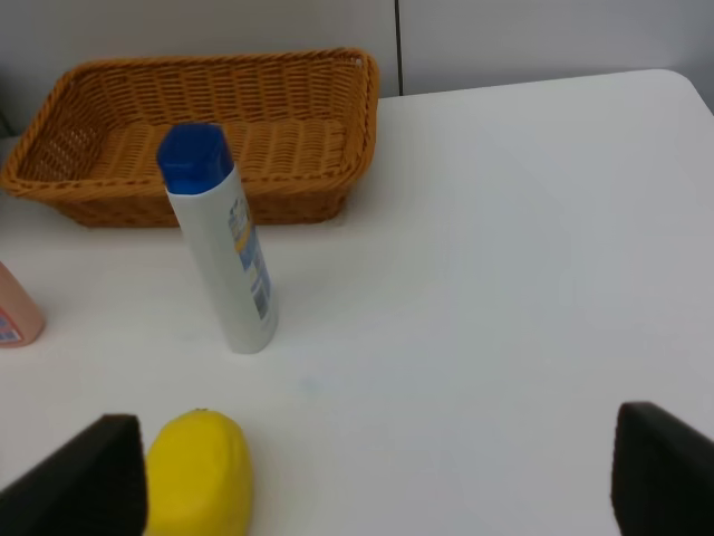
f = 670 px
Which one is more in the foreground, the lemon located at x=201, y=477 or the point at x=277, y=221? lemon located at x=201, y=477
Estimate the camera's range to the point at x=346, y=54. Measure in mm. 613
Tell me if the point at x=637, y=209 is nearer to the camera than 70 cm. Yes
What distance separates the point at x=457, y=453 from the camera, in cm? 40.6
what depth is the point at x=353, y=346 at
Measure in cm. 46.8
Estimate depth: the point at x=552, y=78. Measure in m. 0.680
